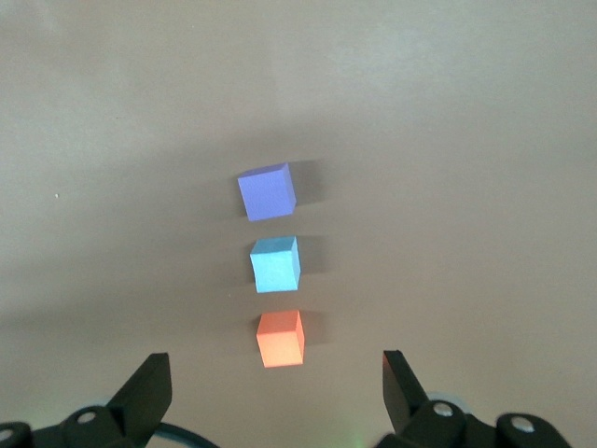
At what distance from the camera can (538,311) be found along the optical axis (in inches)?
22.08

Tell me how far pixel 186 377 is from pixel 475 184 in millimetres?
594

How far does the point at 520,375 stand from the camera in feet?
1.986

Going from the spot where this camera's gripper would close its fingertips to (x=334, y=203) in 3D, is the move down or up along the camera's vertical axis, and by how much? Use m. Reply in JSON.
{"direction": "up", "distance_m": 0.093}

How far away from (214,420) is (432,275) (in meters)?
0.502

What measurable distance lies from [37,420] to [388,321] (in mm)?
748

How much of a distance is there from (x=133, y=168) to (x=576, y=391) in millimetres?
808

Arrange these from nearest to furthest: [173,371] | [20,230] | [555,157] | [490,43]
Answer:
[490,43] < [555,157] < [20,230] < [173,371]

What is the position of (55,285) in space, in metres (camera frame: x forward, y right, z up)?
(0.622, -0.427, -0.104)

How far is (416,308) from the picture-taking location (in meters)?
0.578

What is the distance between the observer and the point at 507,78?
45.4 cm

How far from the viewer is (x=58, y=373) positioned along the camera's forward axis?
2.277 feet

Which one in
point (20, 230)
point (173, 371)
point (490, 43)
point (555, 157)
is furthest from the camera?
point (173, 371)

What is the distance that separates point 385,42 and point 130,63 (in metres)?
0.341

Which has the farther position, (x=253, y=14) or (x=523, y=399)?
(x=523, y=399)

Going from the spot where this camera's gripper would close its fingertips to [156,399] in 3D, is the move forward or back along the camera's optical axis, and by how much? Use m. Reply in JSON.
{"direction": "back", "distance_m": 0.029}

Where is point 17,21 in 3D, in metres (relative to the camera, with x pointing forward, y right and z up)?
(0.480, -0.379, 0.273)

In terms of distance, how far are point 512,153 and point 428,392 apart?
16.60 inches

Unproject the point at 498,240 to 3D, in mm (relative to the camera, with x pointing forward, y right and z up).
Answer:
(527, 291, -22)

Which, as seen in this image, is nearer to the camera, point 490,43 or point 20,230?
point 490,43

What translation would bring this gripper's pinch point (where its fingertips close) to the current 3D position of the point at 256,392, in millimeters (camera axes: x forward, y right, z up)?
(503, -72, -250)

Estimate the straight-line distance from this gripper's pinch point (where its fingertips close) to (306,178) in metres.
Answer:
0.380

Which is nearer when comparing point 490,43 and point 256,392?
point 490,43

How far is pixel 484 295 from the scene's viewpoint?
559mm

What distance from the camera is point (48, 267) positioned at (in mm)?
611

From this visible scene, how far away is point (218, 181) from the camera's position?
1.752ft

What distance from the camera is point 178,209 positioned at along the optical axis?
555 millimetres
